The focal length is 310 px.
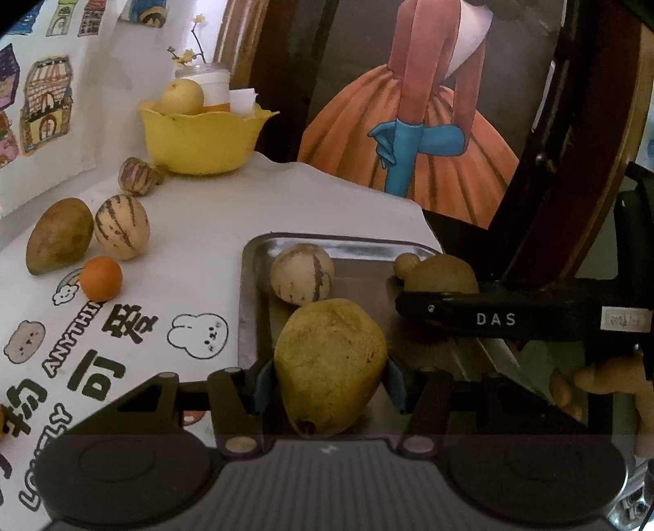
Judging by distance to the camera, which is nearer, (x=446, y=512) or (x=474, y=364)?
(x=446, y=512)

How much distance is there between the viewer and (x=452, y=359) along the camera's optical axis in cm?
21.2

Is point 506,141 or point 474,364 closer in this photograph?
point 474,364

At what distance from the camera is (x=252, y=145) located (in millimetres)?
406

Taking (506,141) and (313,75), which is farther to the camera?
(506,141)

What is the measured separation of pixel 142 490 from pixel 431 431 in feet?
0.214

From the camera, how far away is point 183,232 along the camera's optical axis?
10.54 inches

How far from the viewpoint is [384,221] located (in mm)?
405

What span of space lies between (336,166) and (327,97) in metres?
0.182

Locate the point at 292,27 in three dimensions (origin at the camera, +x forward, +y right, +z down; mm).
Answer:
(524, -87, -605)

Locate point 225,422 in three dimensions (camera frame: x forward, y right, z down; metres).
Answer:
(0.068, -0.026, 0.035)

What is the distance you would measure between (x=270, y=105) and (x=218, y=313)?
0.640 m

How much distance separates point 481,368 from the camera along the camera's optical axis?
0.205 meters

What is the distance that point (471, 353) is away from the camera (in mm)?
218

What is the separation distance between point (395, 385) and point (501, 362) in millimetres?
144

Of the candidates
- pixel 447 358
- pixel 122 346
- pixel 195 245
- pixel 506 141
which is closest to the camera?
pixel 122 346

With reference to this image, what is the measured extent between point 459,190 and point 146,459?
873 mm

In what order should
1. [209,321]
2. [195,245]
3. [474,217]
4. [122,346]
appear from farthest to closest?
[474,217]
[195,245]
[209,321]
[122,346]

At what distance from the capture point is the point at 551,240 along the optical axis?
68.4 centimetres

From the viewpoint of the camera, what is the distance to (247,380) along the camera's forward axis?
106 mm

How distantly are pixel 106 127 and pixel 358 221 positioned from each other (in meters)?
0.378

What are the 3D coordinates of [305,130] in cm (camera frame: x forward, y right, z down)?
(68.6, -5.8, -37.9)

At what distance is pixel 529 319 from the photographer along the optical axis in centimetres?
12.0
